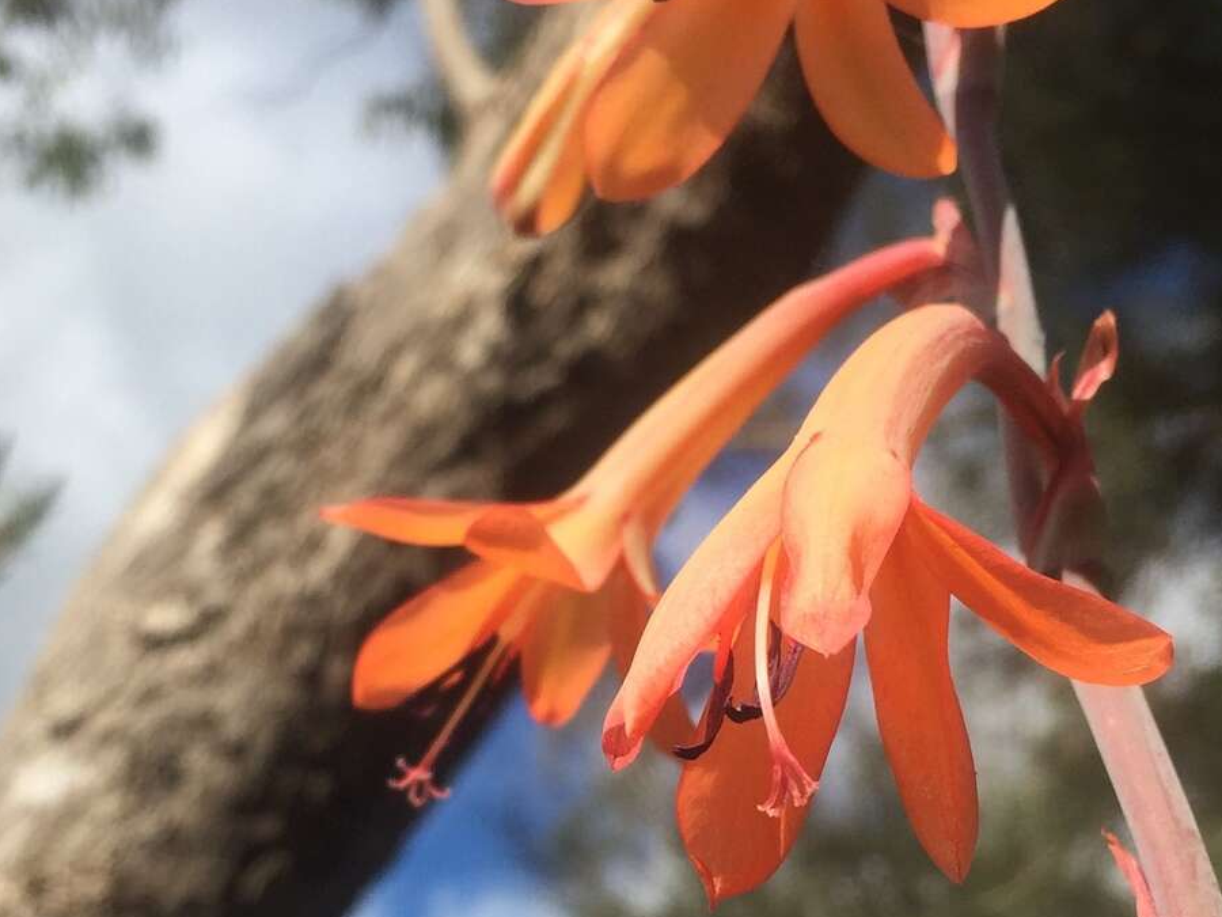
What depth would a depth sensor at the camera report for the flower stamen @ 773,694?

16.9cm

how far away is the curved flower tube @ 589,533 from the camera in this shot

19.7cm

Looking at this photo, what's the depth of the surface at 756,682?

16.9cm

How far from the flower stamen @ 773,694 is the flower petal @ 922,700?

1.1cm

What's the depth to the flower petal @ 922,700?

16.4cm

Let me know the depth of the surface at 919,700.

16.4cm

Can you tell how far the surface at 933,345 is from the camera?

16.1cm

